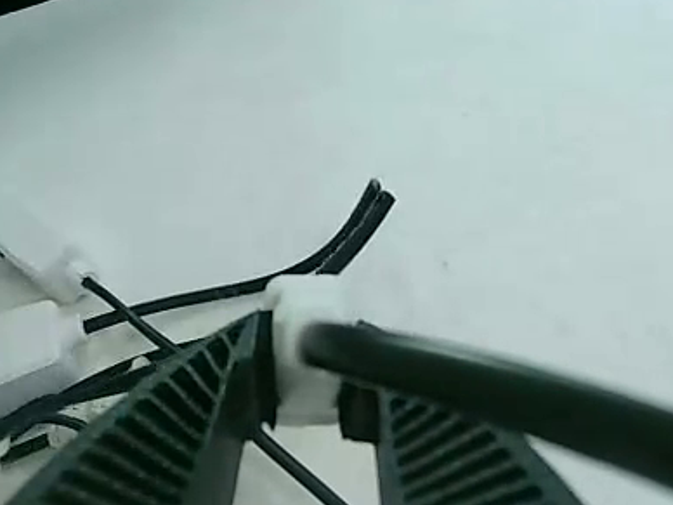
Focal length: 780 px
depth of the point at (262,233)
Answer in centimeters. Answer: Around 30cm.
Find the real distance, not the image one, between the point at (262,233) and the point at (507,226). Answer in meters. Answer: About 0.09m apart.
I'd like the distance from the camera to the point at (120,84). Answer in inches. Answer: I'd estimate 14in.
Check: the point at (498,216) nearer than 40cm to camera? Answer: Yep
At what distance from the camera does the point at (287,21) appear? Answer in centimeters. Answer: Depth: 37cm.
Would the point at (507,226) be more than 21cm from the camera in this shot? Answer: Yep
